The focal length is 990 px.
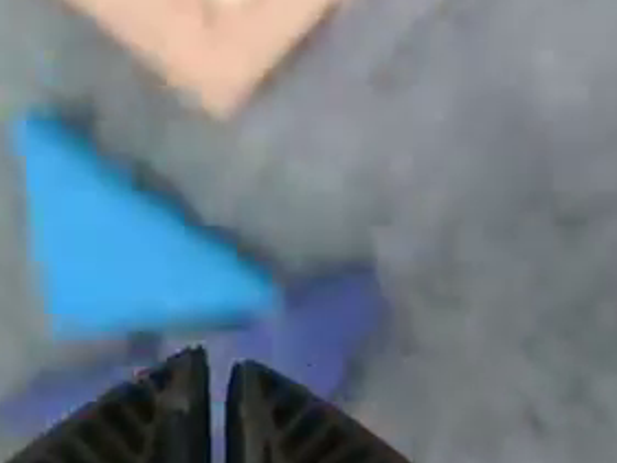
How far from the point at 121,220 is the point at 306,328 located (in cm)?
3.3

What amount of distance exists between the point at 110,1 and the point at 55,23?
0.043 feet

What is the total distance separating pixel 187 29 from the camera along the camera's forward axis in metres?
0.131

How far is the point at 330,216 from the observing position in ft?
0.498

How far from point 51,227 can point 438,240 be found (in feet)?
0.191

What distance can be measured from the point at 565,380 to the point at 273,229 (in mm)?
55

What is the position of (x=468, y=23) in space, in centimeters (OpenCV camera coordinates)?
(2.3, -2.9, 14.1)

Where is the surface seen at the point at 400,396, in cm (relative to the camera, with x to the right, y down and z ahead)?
(1.5, 2.7, 16.6)

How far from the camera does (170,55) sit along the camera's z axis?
132 millimetres

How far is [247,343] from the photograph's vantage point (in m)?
0.155

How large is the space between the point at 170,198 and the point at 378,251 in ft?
0.109

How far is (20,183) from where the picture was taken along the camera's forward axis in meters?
0.147

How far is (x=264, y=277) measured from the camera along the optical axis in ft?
0.503

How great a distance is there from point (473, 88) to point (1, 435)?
0.311 feet

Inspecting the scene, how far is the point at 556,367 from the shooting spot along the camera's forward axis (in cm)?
16.5

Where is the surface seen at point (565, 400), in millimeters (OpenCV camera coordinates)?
(42, 28, 168)

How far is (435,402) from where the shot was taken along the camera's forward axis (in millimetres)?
166

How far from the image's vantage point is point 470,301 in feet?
0.522
